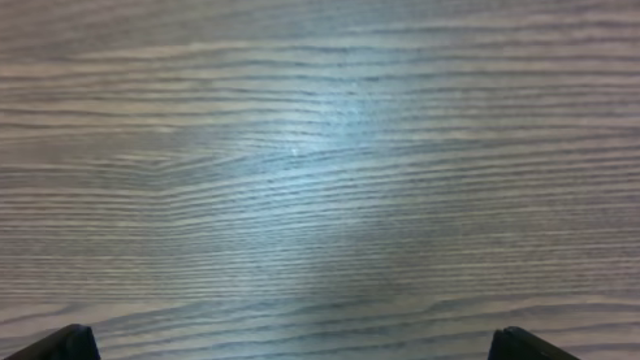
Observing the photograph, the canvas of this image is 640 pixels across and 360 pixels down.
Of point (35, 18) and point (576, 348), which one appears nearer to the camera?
point (576, 348)

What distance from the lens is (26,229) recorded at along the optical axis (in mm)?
264

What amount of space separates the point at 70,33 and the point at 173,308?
0.191 metres

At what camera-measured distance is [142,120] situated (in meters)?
0.262

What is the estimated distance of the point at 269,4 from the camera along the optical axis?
261 mm

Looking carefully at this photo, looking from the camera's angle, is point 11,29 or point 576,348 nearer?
point 576,348

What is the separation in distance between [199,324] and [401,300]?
0.125m

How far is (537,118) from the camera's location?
0.251 meters

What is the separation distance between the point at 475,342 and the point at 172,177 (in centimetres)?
20.7

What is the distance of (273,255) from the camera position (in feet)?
0.839

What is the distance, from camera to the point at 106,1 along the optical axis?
26.6 cm

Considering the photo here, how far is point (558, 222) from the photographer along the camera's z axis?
24.8 centimetres

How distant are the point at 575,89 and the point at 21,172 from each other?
346mm

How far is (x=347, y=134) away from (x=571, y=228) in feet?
0.453

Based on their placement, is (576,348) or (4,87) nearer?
(576,348)

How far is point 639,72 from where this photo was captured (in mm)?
249

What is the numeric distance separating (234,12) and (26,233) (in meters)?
0.198

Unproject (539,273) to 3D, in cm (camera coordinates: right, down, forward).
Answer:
(12.5, 5.4, 24.8)

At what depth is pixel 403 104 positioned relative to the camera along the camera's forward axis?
255 mm

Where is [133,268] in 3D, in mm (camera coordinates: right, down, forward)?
(-119, 56, 259)

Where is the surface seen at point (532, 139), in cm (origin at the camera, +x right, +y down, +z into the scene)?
(12.1, -2.3, 25.1)
